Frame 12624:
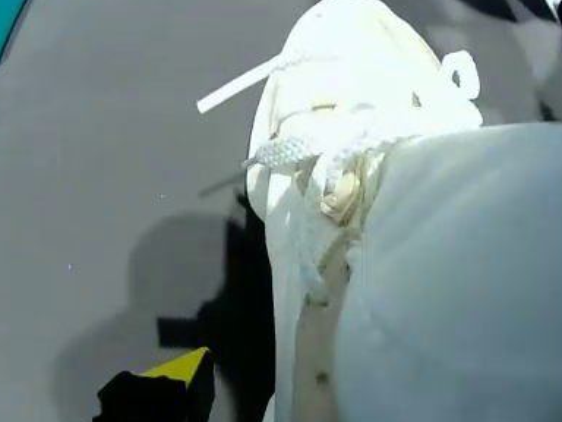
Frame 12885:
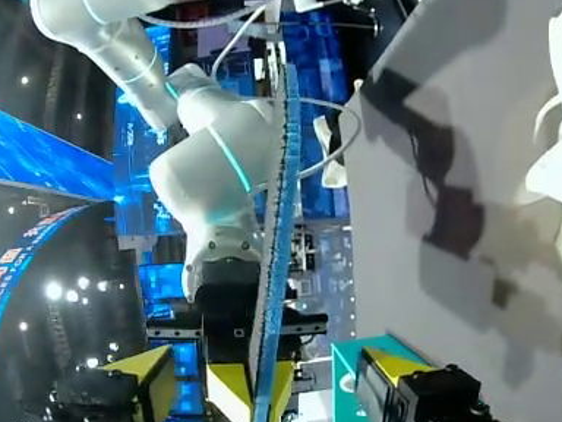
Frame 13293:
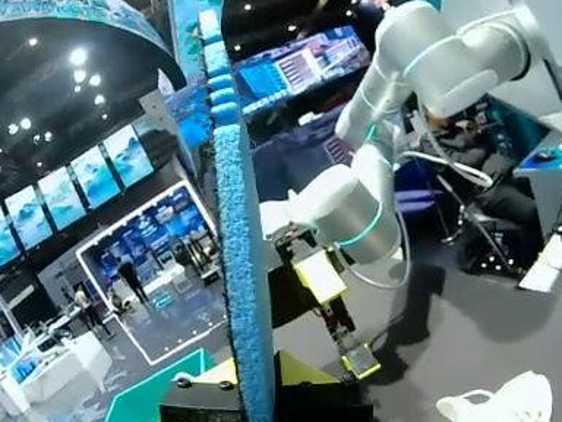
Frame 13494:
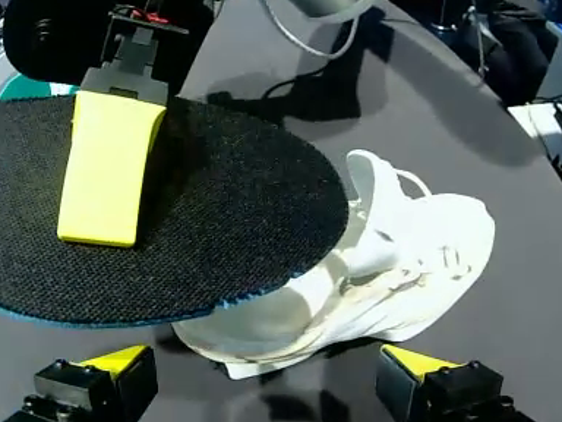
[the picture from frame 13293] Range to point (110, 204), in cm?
565.6
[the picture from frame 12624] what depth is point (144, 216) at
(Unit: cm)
15.5
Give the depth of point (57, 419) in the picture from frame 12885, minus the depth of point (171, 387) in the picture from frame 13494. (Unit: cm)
-20.5
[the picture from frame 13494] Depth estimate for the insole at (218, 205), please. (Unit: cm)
9.2
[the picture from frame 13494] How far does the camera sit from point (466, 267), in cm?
21.8
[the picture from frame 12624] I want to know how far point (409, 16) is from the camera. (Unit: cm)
18.6
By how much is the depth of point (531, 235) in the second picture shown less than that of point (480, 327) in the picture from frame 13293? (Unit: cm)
20.3
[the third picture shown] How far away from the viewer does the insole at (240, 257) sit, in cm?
6.2
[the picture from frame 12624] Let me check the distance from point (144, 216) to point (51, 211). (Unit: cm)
6.6
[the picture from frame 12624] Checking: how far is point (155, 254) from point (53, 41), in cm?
19.2
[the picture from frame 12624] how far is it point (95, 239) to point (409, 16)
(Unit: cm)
25.9
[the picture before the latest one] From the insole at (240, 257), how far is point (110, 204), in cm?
658.2
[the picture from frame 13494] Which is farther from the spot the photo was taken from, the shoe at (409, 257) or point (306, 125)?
point (306, 125)
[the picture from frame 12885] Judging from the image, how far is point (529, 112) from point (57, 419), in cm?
39.6
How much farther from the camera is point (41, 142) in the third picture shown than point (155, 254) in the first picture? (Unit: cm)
455.7
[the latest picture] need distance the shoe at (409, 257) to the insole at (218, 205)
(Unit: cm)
14.7
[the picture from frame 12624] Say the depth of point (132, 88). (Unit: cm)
16.3
